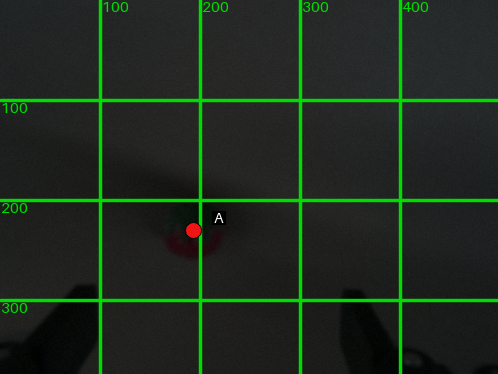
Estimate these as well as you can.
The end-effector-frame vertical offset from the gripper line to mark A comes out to 2.2 centimetres up.
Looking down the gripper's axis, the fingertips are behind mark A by 4.0 centimetres.
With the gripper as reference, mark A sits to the left.
